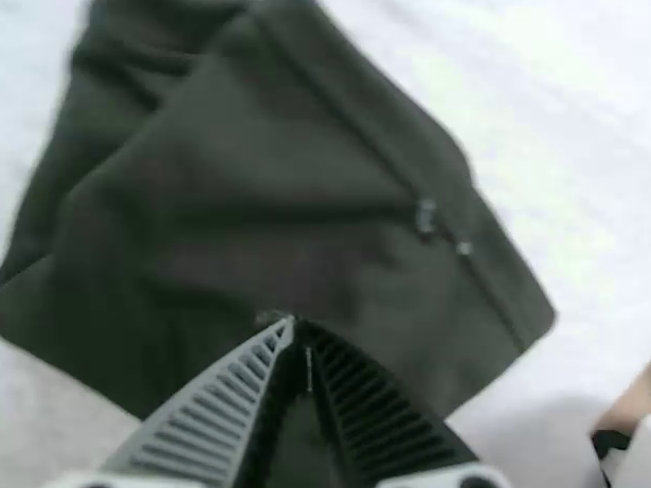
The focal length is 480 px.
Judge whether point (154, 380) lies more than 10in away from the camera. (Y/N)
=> N
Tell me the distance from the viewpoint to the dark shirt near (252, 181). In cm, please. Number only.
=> 17.0
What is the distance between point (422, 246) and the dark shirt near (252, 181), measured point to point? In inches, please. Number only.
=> 2.6
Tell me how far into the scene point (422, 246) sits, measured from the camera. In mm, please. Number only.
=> 179
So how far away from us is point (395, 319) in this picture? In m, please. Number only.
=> 0.178
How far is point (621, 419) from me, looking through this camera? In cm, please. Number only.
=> 20.4
